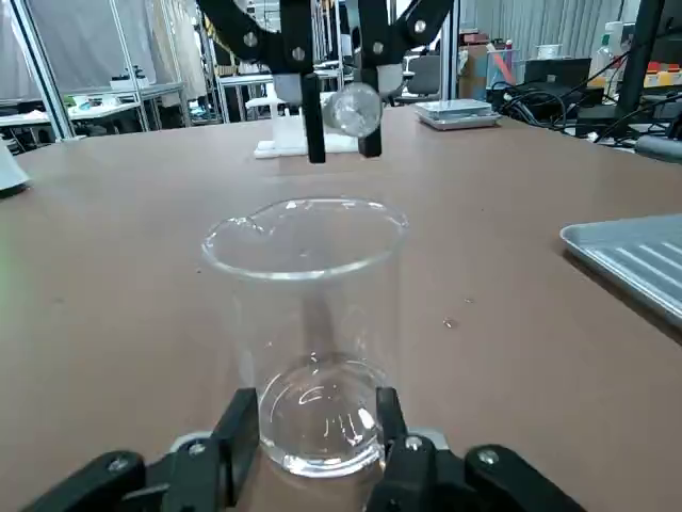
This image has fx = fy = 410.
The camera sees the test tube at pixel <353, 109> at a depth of 24.0 cm.
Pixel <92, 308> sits 30.9 cm from the camera.
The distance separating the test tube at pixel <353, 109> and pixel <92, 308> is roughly 24.2 cm.
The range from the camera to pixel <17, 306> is 31.9 cm.
